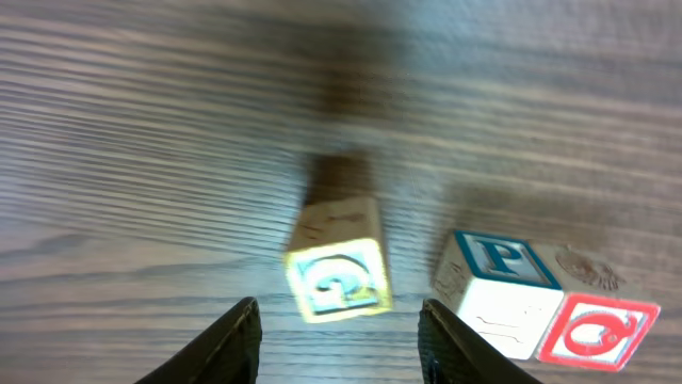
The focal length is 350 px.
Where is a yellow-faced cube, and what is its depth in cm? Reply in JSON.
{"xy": [335, 257], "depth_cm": 10.3}
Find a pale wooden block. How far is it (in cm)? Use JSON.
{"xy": [496, 286], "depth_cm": 10.5}
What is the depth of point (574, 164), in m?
0.120
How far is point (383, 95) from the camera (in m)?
0.114
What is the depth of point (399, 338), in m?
0.157
